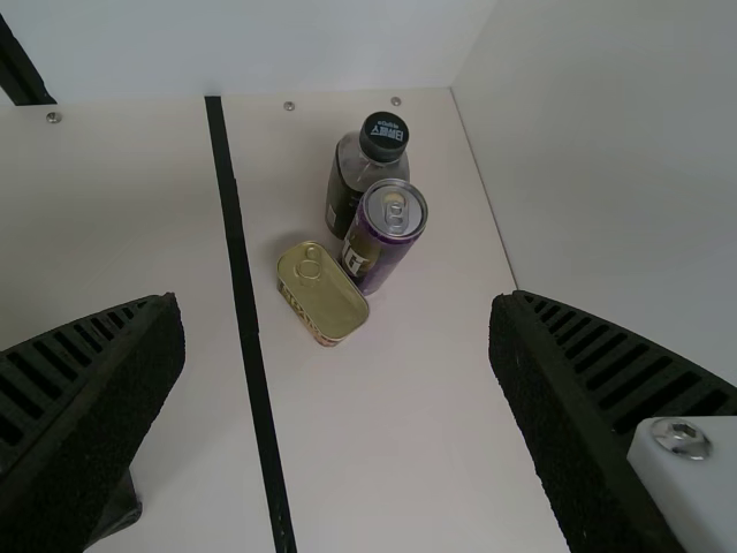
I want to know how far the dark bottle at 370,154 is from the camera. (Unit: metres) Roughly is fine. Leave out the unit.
0.38
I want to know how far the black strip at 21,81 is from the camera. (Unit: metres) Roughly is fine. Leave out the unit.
0.46
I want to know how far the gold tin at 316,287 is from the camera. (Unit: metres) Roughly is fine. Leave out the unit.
0.44
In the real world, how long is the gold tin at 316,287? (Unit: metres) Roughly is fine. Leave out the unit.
0.10
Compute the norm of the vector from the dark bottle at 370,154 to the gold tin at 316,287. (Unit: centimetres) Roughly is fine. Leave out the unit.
14
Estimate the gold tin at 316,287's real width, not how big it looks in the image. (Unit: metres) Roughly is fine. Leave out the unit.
0.06
